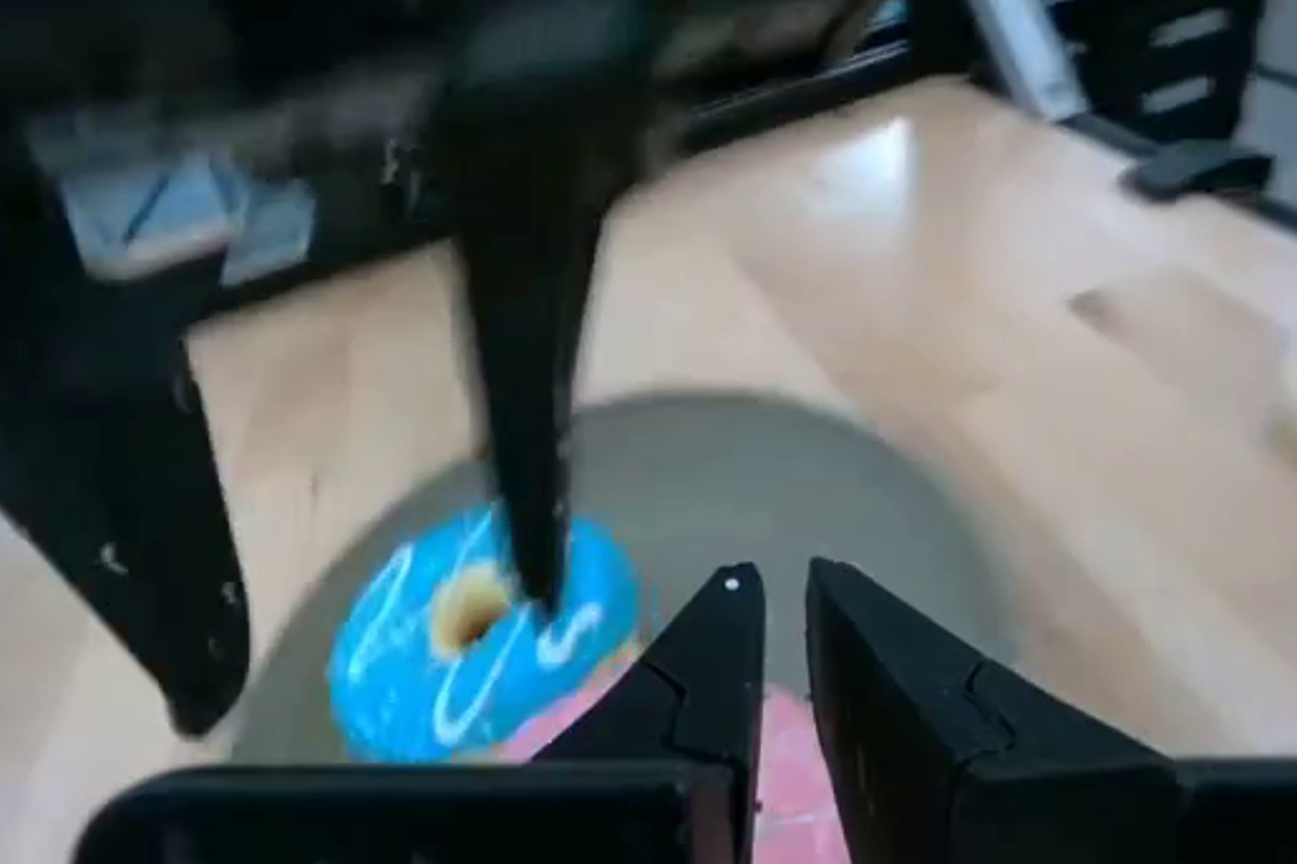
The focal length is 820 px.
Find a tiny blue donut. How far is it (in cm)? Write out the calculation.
Position in the image: (449, 661)
Endpoints: (332, 703), (625, 556)
Apparent size = √((625 − 332)² + (703 − 556)²) = 328 px
Actual size ≈ 8.6 cm
Depth = focal length × actual size / apparent size = 820 × 8.6 / 328 = 21.5 cm
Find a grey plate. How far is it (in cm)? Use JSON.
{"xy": [724, 479], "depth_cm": 27.3}
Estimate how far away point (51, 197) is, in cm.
11.4
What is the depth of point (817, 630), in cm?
9.4
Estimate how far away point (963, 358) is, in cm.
31.0
